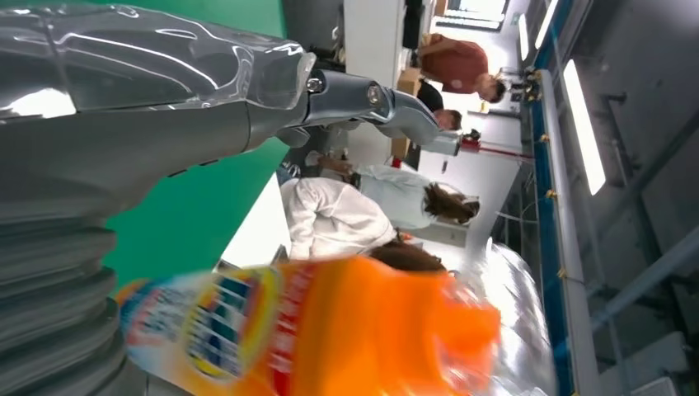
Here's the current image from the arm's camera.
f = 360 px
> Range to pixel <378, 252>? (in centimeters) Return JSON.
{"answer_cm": 113.7}
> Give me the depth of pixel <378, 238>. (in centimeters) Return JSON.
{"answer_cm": 113.7}
